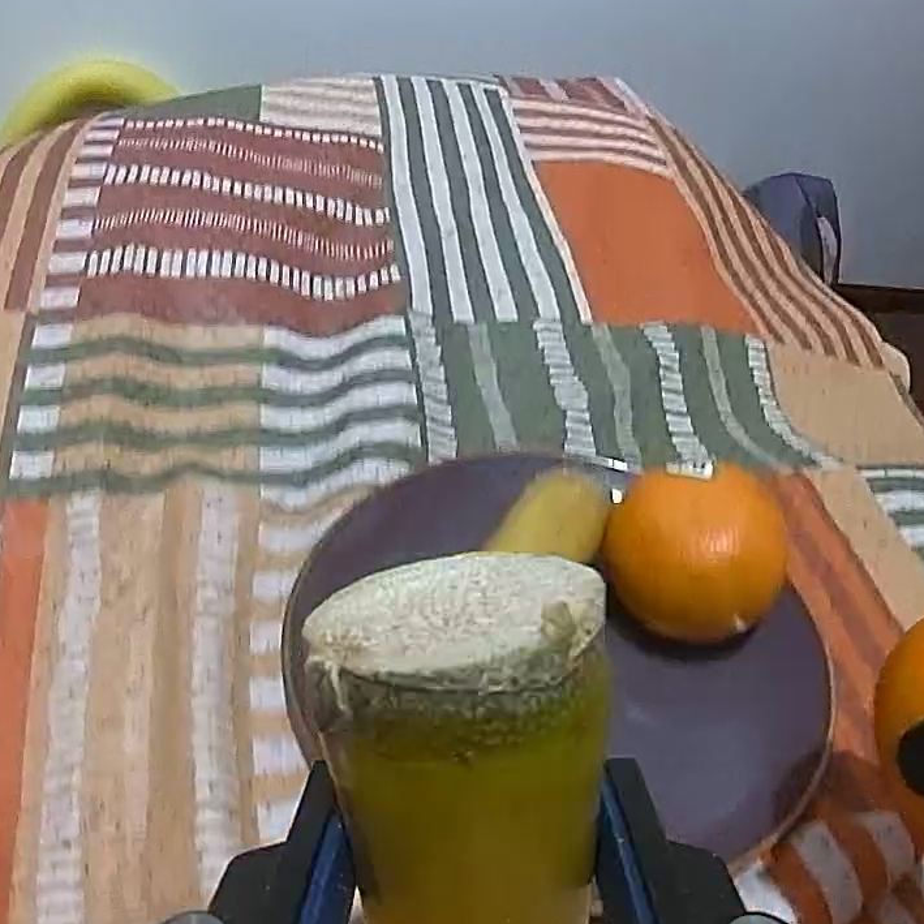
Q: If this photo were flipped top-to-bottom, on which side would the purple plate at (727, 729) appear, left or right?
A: right
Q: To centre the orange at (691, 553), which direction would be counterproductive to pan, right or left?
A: left
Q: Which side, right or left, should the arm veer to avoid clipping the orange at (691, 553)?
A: left
